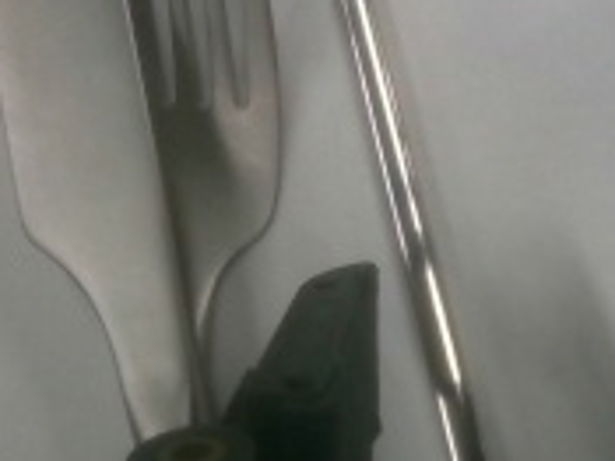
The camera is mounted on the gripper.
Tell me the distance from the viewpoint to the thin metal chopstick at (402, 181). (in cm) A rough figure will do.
approximately 13 cm
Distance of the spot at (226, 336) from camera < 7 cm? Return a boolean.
false
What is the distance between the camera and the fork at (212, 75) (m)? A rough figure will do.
approximately 0.13 m
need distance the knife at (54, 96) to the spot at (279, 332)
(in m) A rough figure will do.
approximately 0.05 m
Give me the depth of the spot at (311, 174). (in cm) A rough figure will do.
approximately 13 cm
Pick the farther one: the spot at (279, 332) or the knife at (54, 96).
the knife at (54, 96)
